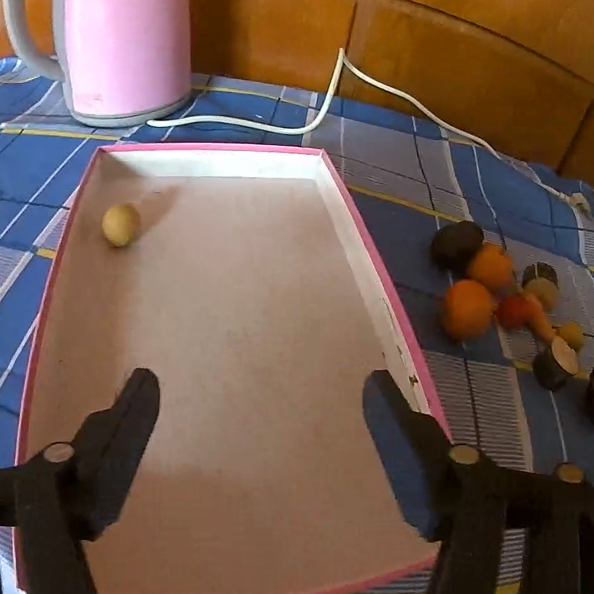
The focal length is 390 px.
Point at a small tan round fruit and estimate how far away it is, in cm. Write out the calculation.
Location: (120, 223)
Edges: (121, 203), (121, 247)
Size in the image = 247 - 203 = 44 px
Real size ≈ 2.8 cm
Distance = focal length · real size / size in the image = 390 · 2.8 / 44 = 24.8 cm
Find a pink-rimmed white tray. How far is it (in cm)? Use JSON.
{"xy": [254, 291], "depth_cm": 23.4}
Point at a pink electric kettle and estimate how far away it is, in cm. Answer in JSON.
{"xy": [120, 14], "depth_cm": 28.4}
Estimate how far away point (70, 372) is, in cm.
18.0
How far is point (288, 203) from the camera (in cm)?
29.7
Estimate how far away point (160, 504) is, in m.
0.144
